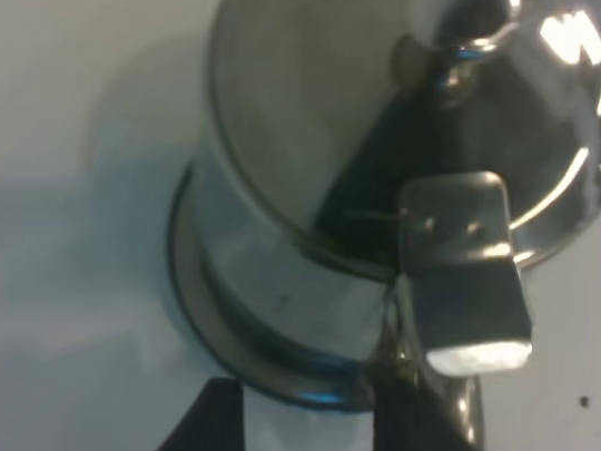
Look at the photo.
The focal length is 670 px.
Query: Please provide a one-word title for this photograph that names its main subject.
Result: Teapot
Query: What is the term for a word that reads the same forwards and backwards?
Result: A palindrome
Query: closest to cam between point 248,429 and point 51,47?
Result: Point 248,429.
Query: distance camera the teapot seen at 380,125
A rough figure will do.
Result: 11cm.
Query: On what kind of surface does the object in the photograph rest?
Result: A pale, smooth surface
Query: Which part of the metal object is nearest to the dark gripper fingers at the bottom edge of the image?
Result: Its handle and base
